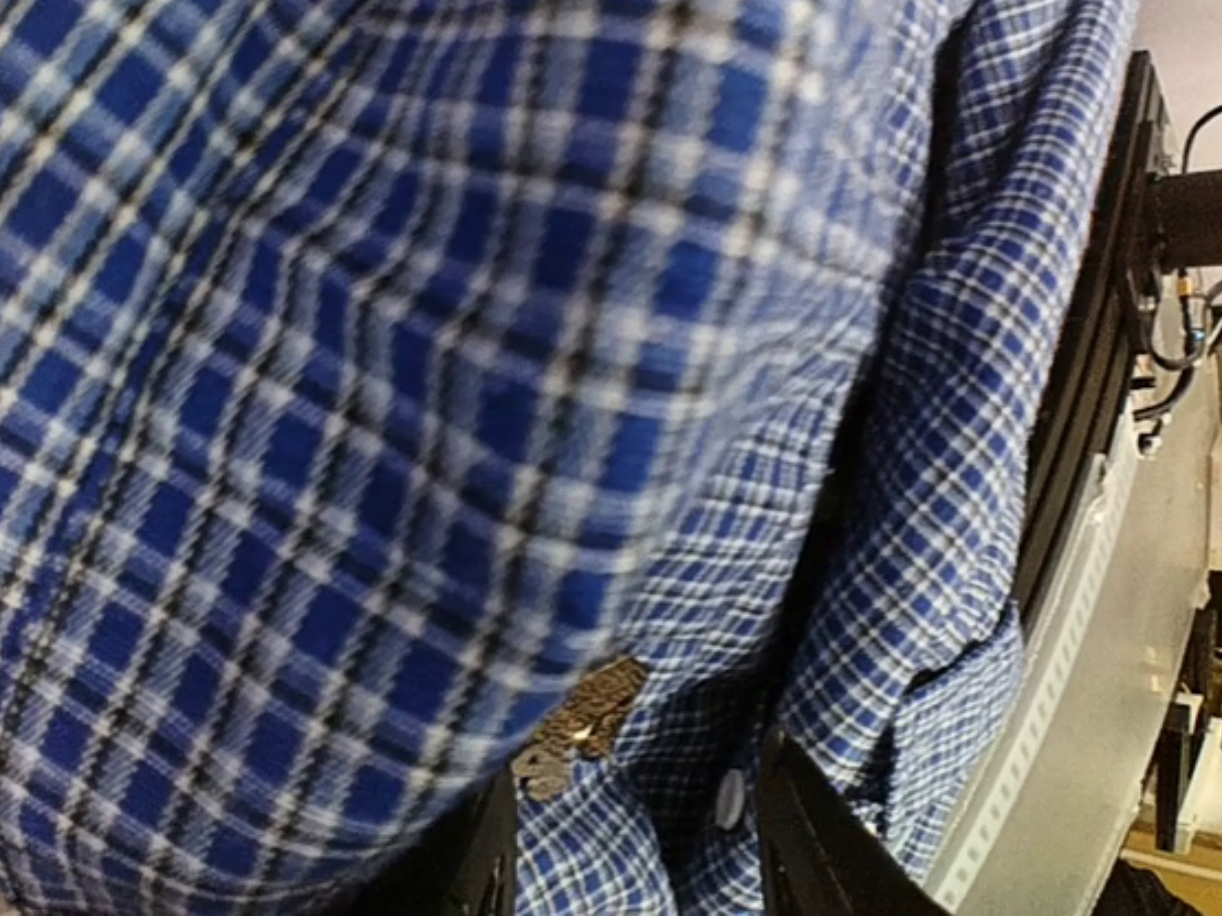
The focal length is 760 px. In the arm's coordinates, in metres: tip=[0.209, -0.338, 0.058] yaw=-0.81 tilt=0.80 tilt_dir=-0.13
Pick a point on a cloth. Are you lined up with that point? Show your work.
Cloth: at (426, 243)
Where the gripper would land if lowered vertically: (622, 784)
Offset right in the image ≈ -0.034 m
Offset up in the image ≈ 0.064 m
Image right, in the arm's axes = (cos(yaw), sin(yaw)) = (cos(-0.81), sin(-0.81)) = (0.689, -0.724)
Image up, in the arm's axes = (-sin(yaw), cos(yaw)) = (0.724, 0.689)
Move = offset right * image right + offset up * image up = -0.034 * (0.689, -0.724) + 0.064 * (0.724, 0.689) = (0.023, 0.069) m
New position = tip + move = (0.209, -0.338) + (0.023, 0.069) = (0.232, -0.269) m
Length of the move = sqrt(0.023^2 + 0.069^2) = 0.073 m
Lined up (within 0.02 m)? 0.073 >= 0.02, so no
